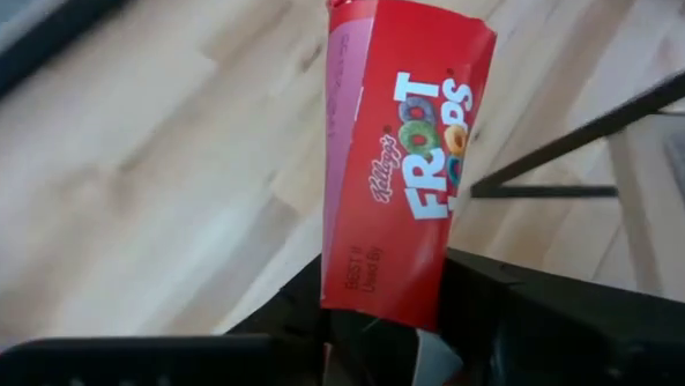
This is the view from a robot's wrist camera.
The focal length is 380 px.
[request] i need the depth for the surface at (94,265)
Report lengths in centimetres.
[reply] Approximately 25.8 cm
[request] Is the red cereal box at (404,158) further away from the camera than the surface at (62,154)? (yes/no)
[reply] No
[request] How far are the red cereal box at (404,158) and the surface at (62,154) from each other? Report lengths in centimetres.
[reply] Approximately 29.7 cm
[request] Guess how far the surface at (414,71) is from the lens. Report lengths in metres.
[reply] Approximately 0.078 m
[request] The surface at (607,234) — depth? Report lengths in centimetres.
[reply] Approximately 33.6 cm
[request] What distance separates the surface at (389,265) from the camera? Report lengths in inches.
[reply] Approximately 3.0 in
